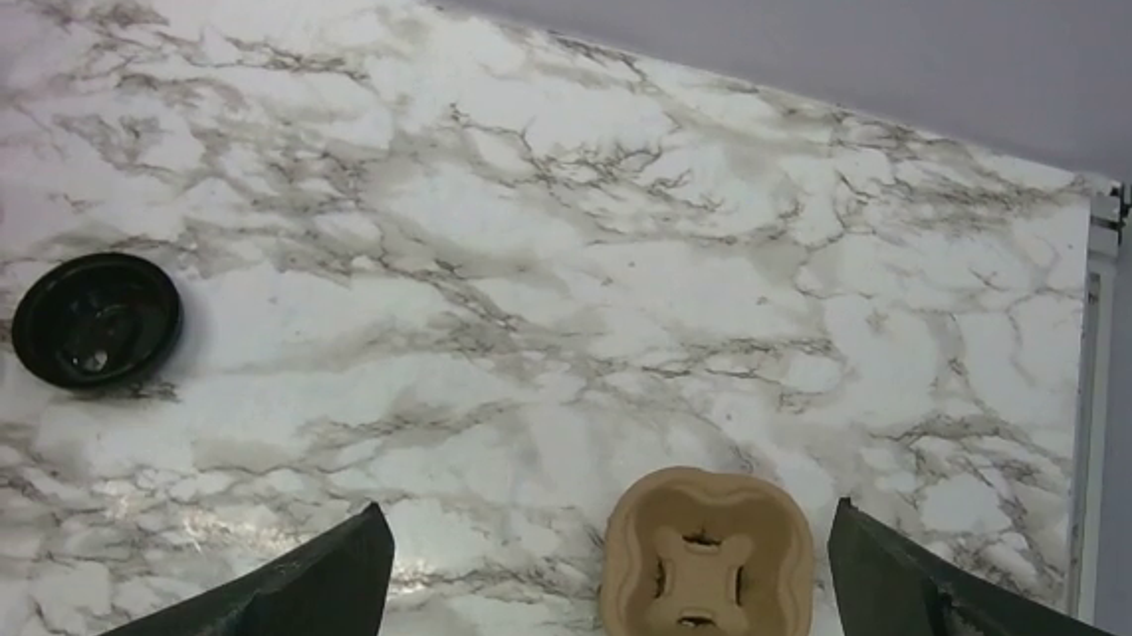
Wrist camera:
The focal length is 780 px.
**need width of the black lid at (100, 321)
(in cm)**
Probably around 9.1 cm.

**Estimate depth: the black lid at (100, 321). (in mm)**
Roughly 468 mm.

